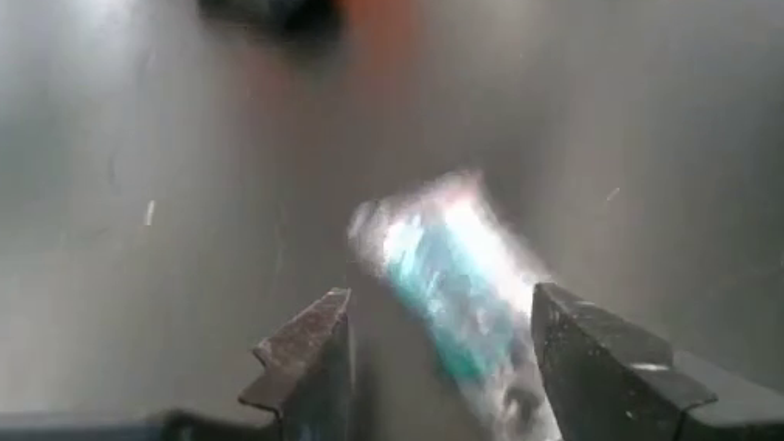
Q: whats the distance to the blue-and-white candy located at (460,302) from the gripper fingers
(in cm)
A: Approx. 2.7 cm
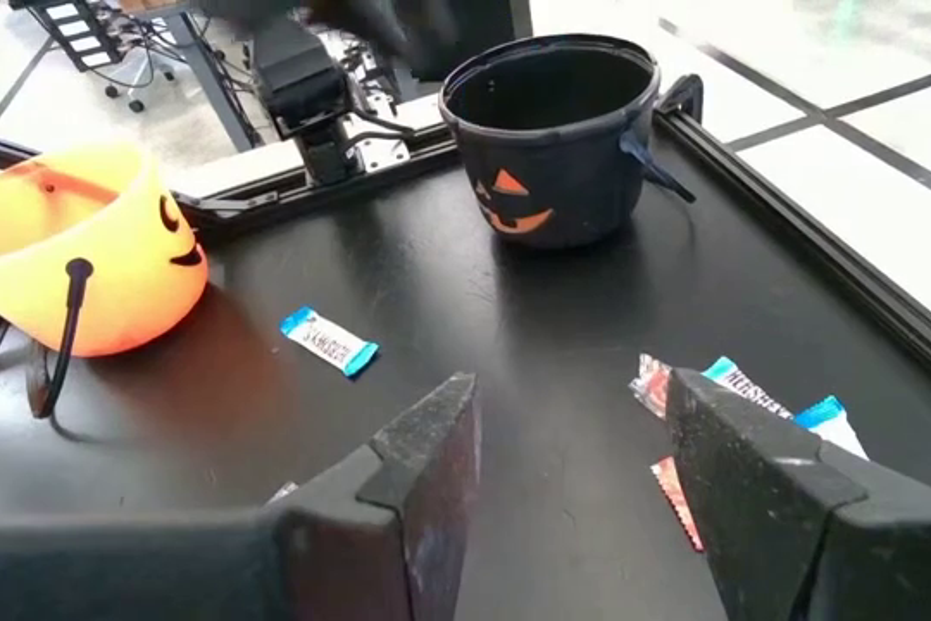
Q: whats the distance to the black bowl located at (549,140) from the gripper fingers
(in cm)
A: Approx. 31.7 cm
